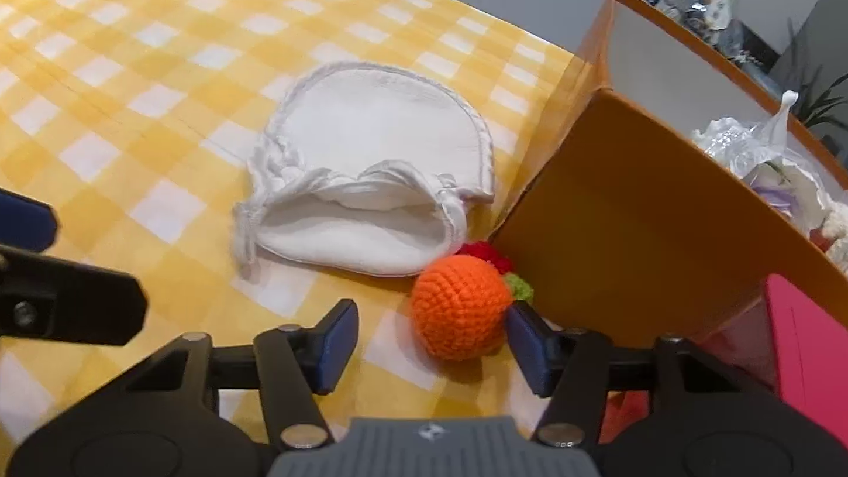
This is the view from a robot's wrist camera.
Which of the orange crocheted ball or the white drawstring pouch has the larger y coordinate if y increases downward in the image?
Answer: the orange crocheted ball
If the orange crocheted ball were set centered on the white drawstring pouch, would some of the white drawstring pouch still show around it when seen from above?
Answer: yes
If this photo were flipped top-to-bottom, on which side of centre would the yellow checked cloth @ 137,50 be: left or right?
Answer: left
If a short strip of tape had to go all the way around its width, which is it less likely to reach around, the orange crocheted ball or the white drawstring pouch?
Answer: the white drawstring pouch
